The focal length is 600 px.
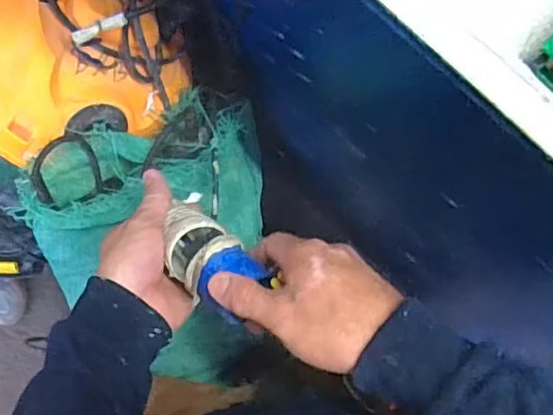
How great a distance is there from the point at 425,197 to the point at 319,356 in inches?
12.81

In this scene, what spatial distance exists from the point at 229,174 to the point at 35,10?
10.83 inches

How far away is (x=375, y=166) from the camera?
2.139 ft

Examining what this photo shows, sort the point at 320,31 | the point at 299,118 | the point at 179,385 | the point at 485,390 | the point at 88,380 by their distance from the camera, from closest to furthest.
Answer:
the point at 485,390 → the point at 88,380 → the point at 320,31 → the point at 179,385 → the point at 299,118

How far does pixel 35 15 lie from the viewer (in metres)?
0.53

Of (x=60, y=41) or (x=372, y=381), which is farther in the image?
(x=60, y=41)

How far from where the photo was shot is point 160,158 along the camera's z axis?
23.78 inches

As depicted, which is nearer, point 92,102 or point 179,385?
point 92,102

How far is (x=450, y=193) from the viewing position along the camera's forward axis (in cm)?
59.1

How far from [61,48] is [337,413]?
0.39m

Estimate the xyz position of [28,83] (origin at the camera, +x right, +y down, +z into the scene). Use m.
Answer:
(-0.234, -0.119, 0.543)

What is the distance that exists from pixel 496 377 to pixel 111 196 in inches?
15.43

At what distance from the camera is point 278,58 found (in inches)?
24.72

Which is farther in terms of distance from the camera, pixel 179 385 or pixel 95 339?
pixel 179 385

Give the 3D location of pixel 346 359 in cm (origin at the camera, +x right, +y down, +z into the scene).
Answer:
(3.6, 8.2, 33.9)

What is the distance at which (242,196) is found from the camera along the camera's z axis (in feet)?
2.36

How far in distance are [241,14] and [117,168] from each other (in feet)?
0.63

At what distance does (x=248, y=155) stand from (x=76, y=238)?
0.776 feet

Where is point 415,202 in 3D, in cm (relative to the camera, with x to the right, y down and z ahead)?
(13.5, -0.4, 66.0)

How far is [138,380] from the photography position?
1.286 ft

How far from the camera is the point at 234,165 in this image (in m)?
0.71

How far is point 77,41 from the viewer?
511mm

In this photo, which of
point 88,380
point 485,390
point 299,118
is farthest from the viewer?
point 299,118
